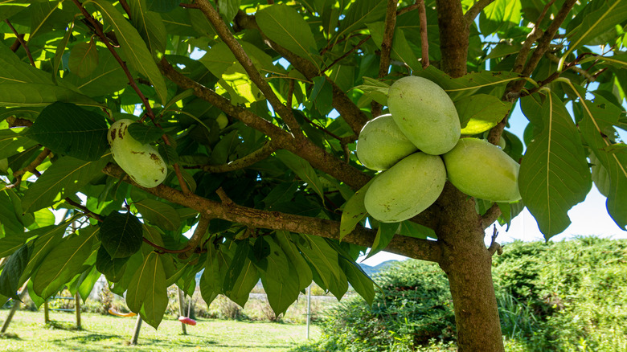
What's the end-to-end length of the green fruit at (406,188), in mm?

99

I'm about to grab the green leaf at (554,169). How wide is it, in mm?

85

Does a 400 mm opening suffice to grasp the cluster of pawpaw fruit at (427,155) across its width? Write 1 for yes and 0 for no.

1

